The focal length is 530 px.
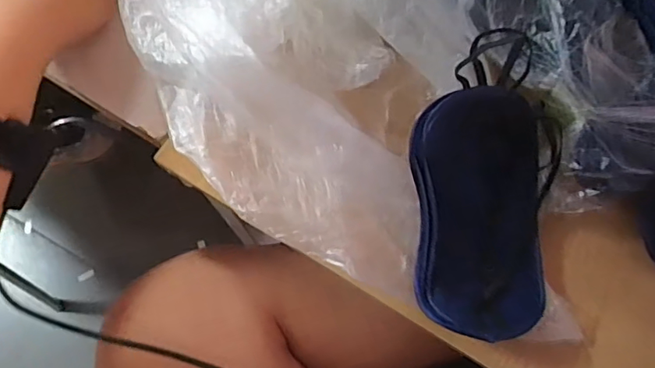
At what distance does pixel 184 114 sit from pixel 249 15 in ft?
0.30

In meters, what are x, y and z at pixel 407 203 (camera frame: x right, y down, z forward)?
(0.059, 0.014, 0.388)

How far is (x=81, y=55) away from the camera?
1.499ft

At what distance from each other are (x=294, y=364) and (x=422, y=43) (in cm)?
27.7

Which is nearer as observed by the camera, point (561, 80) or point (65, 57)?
point (561, 80)

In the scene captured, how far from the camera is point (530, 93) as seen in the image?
37.0 centimetres

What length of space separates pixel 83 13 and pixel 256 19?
0.500ft

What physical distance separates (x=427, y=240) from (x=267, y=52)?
18.4cm

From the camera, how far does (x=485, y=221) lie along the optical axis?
1.252 feet

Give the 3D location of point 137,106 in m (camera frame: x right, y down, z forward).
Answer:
(-0.159, -0.065, 0.444)

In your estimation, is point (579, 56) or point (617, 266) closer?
point (579, 56)

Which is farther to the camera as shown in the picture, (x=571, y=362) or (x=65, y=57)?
(x=65, y=57)

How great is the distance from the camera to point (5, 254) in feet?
3.65

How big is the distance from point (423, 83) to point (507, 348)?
203 mm

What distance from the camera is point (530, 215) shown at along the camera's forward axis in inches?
15.20

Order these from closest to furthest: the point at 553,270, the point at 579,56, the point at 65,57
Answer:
the point at 579,56 → the point at 553,270 → the point at 65,57

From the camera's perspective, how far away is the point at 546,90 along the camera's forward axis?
362 millimetres

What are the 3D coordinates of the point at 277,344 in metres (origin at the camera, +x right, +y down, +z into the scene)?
(-0.041, 0.131, 0.433)

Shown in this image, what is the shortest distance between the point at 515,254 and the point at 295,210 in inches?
6.37

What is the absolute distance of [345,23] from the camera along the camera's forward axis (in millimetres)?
402

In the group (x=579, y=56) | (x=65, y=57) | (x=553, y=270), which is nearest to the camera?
(x=579, y=56)

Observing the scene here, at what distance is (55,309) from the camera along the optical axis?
1.05m

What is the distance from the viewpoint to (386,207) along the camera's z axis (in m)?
0.39
